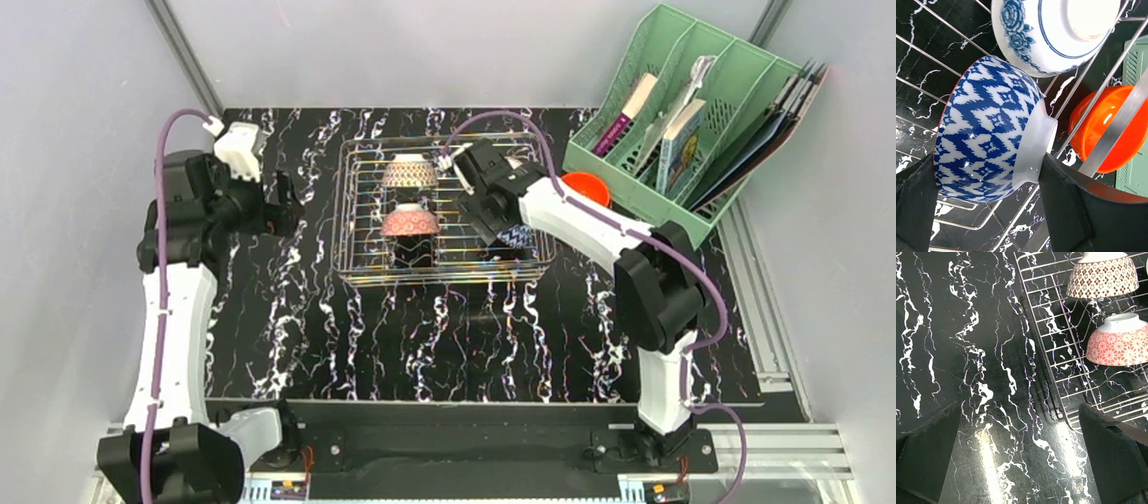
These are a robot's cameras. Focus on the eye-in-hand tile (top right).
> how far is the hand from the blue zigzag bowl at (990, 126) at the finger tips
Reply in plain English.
The separation between the fingertips and the blue zigzag bowl at (990, 126) measures 4.4 cm.
